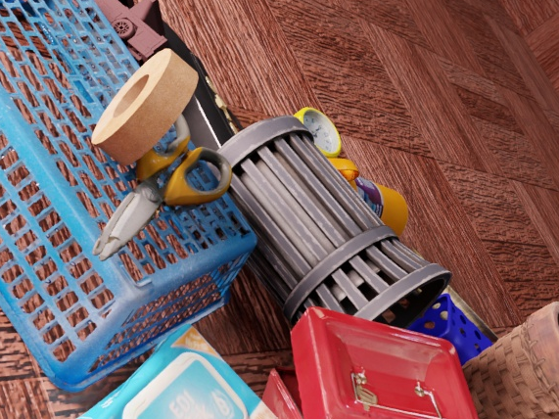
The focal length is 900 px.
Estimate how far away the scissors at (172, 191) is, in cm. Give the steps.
Edge pixels: (207, 147), (102, 260)
Real size parallel to the image plane: about 12.3 cm
Size in the image = sqrt((207 - 102)^2 + (260 - 147)^2) = 154 px
Distance from the camera = focal length * real size / size in the image = 900 * 12.3 / 154 = 71.9 cm
